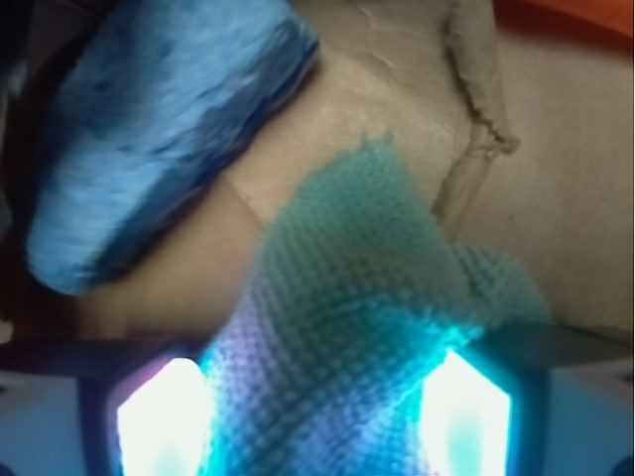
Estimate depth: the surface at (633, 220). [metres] 0.074
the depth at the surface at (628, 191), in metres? 0.074
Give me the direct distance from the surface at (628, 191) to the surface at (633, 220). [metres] 0.007
